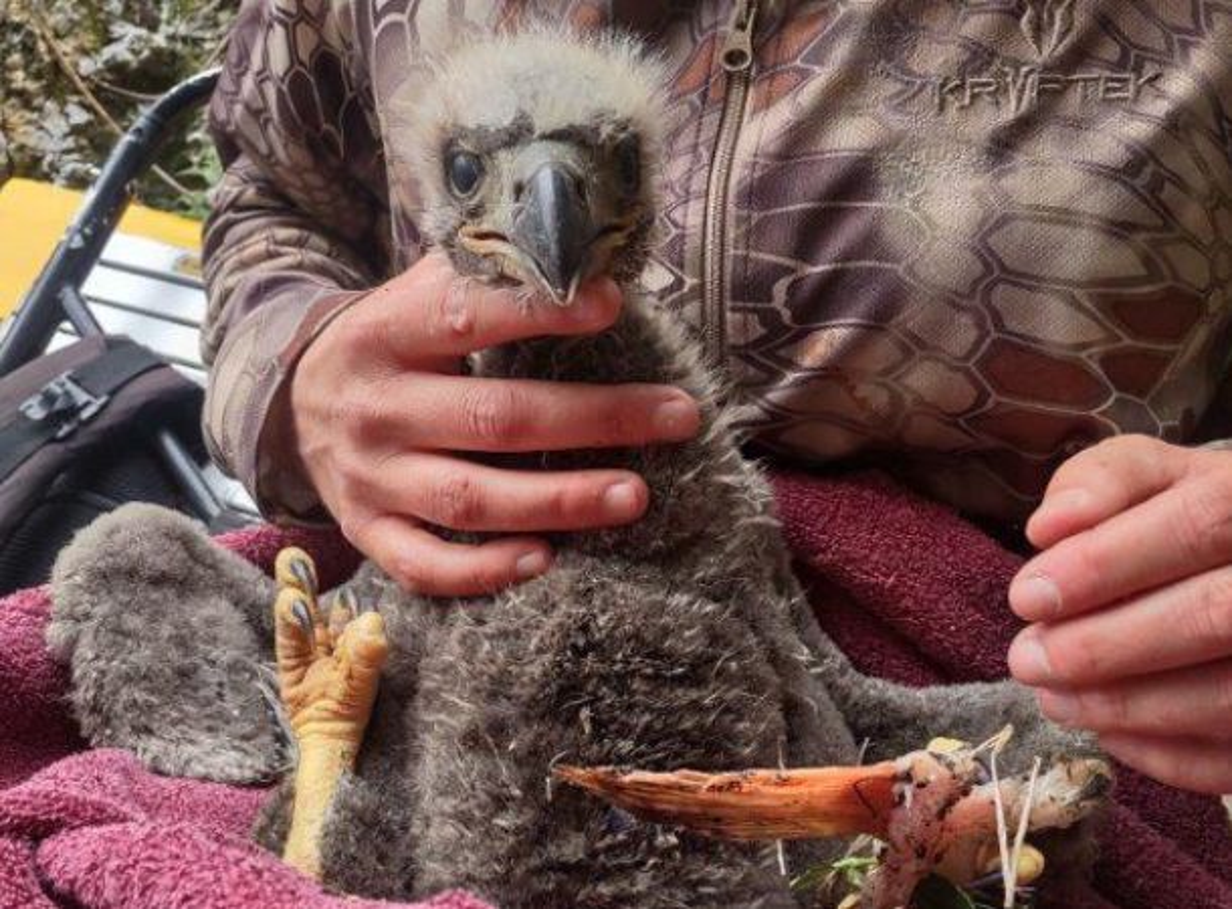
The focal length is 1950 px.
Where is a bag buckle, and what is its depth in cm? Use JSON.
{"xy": [63, 405], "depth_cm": 96.1}
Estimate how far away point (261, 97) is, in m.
0.840
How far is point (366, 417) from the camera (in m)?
0.695
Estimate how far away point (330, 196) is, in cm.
87.0
